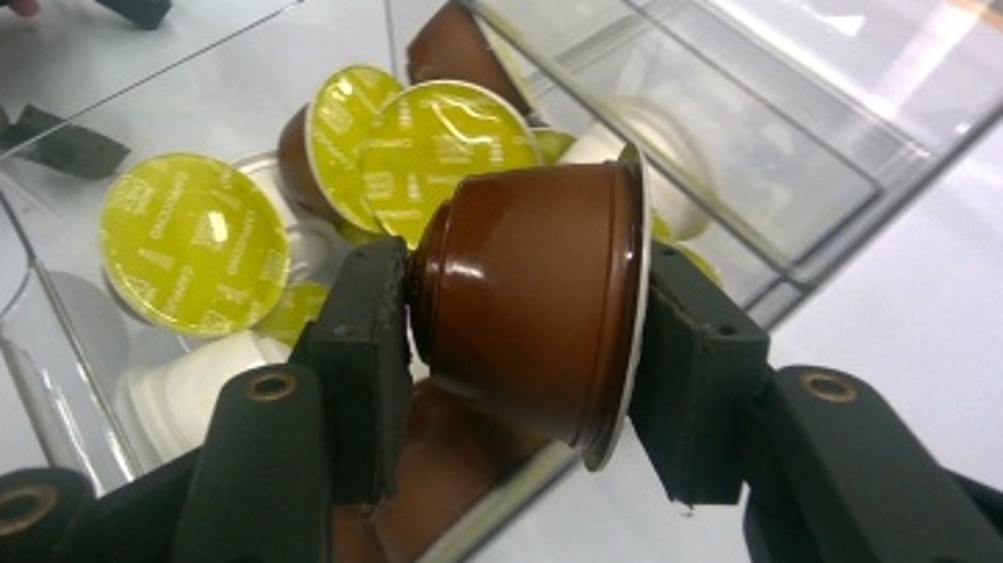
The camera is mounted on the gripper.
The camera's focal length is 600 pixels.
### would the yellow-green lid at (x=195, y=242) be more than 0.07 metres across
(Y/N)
N

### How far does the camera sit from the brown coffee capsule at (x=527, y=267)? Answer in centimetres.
8.6 centimetres

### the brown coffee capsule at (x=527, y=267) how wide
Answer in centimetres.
3.5 centimetres

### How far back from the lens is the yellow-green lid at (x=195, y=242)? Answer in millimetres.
163 millimetres

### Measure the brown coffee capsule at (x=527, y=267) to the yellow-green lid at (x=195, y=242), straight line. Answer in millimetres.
112 millimetres

